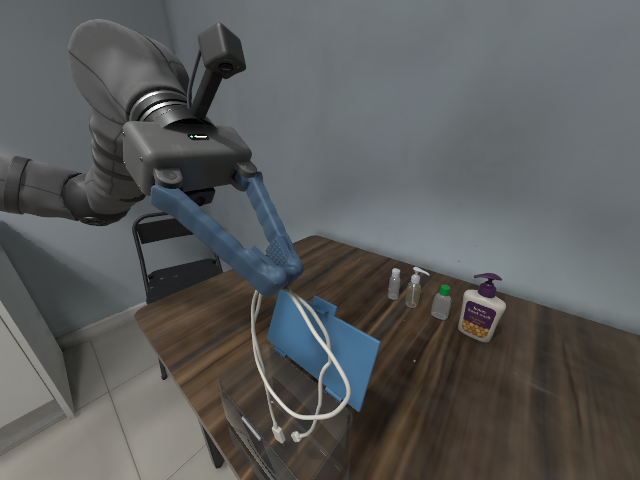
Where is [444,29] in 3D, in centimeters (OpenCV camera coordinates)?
(32.7, -55.3, 62.4)

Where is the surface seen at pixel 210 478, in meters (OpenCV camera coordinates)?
(-0.413, 0.899, 0.896)

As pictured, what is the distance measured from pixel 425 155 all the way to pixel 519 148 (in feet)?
0.748

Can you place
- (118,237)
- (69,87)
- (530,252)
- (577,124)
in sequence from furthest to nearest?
(118,237) > (69,87) > (530,252) > (577,124)

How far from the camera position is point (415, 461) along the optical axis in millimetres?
338

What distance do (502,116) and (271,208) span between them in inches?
27.18

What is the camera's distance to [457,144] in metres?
0.681

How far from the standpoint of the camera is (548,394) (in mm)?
424

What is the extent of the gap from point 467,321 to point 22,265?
2021mm

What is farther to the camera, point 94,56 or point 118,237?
point 118,237

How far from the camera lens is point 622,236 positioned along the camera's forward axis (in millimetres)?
532

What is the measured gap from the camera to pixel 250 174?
24.0 cm

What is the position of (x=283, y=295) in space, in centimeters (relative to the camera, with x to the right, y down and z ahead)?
(-5.6, 8.5, 36.5)

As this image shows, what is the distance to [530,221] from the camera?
62.7 cm

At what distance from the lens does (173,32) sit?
145.3 cm

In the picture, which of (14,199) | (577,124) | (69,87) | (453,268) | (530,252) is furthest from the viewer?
(69,87)

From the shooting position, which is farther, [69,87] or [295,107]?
[69,87]

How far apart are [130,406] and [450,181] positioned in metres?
1.685

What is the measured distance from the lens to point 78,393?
1.202 m

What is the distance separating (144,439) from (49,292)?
101.4 centimetres

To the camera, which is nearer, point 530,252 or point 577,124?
point 577,124

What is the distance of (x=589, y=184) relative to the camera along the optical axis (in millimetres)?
540

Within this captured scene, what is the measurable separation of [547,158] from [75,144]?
6.635 ft
